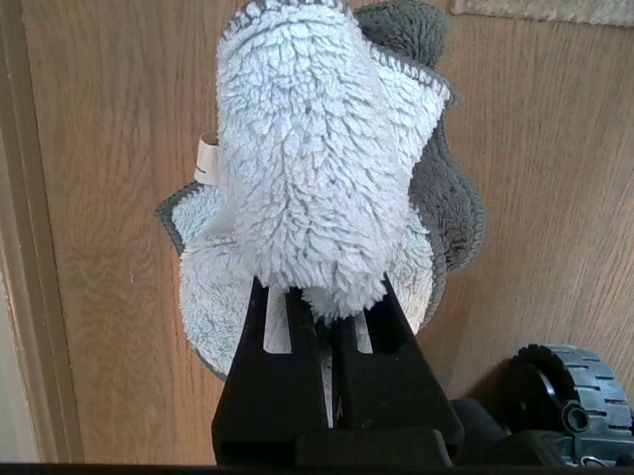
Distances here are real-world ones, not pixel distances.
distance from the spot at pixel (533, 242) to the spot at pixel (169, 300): 42.6 cm
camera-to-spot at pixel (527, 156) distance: 47.2 cm
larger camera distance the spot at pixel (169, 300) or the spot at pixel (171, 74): the spot at pixel (169, 300)
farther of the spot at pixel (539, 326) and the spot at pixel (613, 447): the spot at pixel (539, 326)
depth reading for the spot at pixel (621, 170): 48.7 cm
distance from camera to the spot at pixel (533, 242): 51.1 cm
